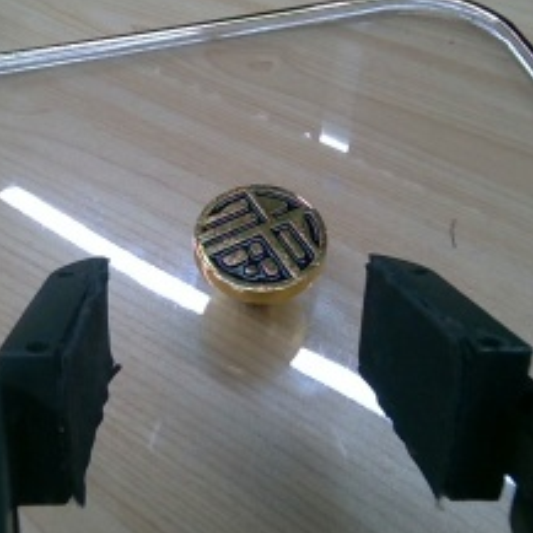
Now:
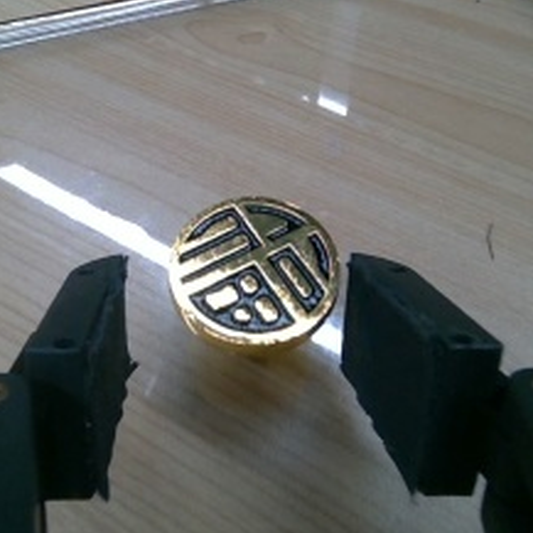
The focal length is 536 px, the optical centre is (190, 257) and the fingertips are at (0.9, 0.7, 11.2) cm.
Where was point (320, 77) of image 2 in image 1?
[318, 100]
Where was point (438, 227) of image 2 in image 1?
[411, 221]
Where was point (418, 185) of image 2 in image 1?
[397, 188]
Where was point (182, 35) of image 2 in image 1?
[202, 61]
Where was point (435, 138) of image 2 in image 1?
[413, 152]
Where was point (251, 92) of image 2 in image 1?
[260, 110]
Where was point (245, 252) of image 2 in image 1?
[253, 225]
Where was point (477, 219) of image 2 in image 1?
[443, 216]
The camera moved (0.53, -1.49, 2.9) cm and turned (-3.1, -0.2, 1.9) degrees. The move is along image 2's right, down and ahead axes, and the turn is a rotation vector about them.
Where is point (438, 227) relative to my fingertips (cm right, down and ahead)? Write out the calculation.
Match in image 1: (411, 221)
Lens distortion: small
With the camera's turn undone = (411, 221) rotated by (3.1, 0.2, -1.9) degrees = (413, 184)
Disparity in y = 184 - 227 = -43 px
Pixels from centre = 184 - 257 = -73 px
Depth = (focal length × move down - pixels from centre × move ahead) / disparity = (536 × (-1.49) - (-73) × 2.9) / (-43) = (-798.64 - (-211.7)) / (-43) = -586.94 / (-43) = 13.6 cm
Right of the camera = (x - centre x) × depth / focal length = (438 - 190) × 13.6 / 536 = 6.3 cm
Down from the camera = (y - centre y) × depth / focal length = (227 - 257) × 13.6 / 536 = -0.8 cm
From the fingertips = (right, down, depth) - fingertips = (6.3, -0.8, 13.6) - (0.9, 0.7, 11.2) = (5.4, -1.5, 2.4) cm
Is that point where the fingertips would close? no
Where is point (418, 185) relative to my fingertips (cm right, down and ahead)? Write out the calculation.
Match in image 1: (397, 188)
Lens distortion: small
With the camera's turn undone = (397, 188) rotated by (3.1, 0.2, -1.9) degrees = (398, 151)
Disparity in y = 151 - 185 = -34 px
Pixels from centre = 151 - 257 = -106 px
Depth = (focal length × move down - pixels from centre × move ahead) / disparity = (536 × (-1.49) - (-106) × 2.9) / (-34) = (-798.64 - (-307.4)) / (-34) = -491.24 / (-34) = 14.4 cm
Right of the camera = (x - centre x) × depth / focal length = (418 - 190) × 14.4 / 536 = 6.1 cm
Down from the camera = (y - centre y) × depth / focal length = (185 - 257) × 14.4 / 536 = -1.9 cm
From the fingertips = (right, down, depth) - fingertips = (6.1, -1.9, 14.4) - (0.9, 0.7, 11.2) = (5.2, -2.6, 3.2) cm
Is that point where the fingertips would close? no
